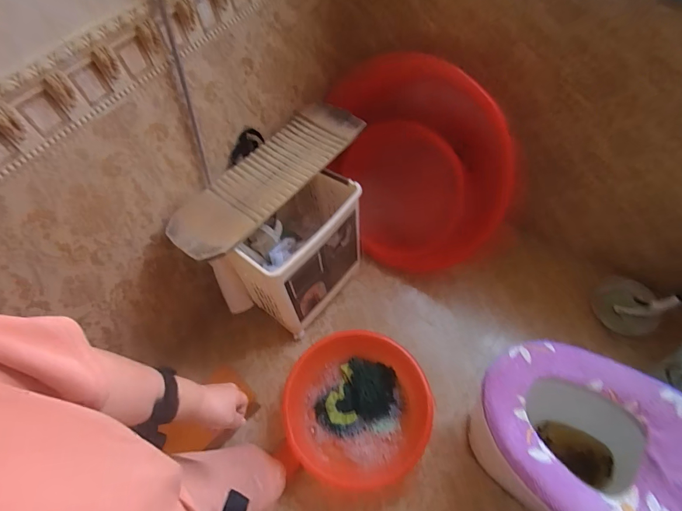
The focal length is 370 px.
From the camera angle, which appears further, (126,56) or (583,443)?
(583,443)

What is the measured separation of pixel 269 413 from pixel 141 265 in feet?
2.032

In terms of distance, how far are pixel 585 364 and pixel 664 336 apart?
0.636 meters

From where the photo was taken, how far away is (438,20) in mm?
1163

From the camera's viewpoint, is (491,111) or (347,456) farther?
(491,111)

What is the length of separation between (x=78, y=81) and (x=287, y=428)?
3.396ft

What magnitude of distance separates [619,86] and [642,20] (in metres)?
0.160

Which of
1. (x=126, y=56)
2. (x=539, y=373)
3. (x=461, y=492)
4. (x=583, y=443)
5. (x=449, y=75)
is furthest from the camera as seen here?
(x=449, y=75)

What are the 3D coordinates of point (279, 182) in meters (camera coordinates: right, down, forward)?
(-0.174, -0.207, 1.052)

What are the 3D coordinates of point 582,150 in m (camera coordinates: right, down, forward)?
(0.751, -0.326, 1.162)

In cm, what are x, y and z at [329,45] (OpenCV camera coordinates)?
(-3.7, -68.4, 121.3)

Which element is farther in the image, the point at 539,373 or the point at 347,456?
the point at 347,456

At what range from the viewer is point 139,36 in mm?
725

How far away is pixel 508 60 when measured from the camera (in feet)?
3.727

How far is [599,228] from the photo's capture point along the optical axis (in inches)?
50.63

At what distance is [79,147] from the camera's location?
0.743m

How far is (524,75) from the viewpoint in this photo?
44.61 inches

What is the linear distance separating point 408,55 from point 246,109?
23.13 inches

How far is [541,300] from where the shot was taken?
1335 mm

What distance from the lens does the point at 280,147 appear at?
3.747 ft

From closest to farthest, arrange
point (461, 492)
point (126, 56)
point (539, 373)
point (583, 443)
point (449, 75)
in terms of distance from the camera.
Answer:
point (126, 56), point (539, 373), point (583, 443), point (461, 492), point (449, 75)

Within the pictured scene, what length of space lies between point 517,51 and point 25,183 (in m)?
1.271

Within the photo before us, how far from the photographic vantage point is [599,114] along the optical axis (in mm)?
1061
